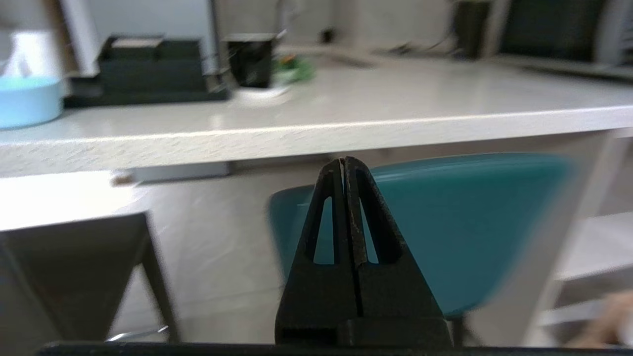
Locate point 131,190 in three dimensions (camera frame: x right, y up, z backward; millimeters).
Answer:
(-1198, -66, -2069)

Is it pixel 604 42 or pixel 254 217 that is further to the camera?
pixel 254 217

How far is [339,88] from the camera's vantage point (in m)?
0.656

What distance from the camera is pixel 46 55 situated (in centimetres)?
49.3

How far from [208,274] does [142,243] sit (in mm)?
755

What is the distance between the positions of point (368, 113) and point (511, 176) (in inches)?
8.31

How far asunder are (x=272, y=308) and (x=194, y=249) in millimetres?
545

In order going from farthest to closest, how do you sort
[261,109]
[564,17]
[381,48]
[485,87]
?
[381,48]
[564,17]
[485,87]
[261,109]

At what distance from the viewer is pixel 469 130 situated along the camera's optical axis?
48.7 cm

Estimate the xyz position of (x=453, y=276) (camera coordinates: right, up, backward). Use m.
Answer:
(0.191, -0.135, -0.446)

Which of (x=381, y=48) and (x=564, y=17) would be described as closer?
(x=564, y=17)

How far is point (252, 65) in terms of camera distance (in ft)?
1.855

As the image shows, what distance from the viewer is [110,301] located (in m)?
0.515

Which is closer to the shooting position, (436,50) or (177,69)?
(177,69)

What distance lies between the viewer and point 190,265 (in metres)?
1.438

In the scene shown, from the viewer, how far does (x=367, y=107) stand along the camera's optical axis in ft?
1.680

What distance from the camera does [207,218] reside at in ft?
5.840

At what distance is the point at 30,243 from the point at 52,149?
40.8cm

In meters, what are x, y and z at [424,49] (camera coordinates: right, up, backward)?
(0.681, 0.825, -2.015)

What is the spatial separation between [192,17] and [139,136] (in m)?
1.728

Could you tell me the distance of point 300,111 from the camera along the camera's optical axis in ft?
1.575

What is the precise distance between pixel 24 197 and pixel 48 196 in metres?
0.132

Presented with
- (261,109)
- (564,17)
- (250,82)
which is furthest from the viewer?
(564,17)
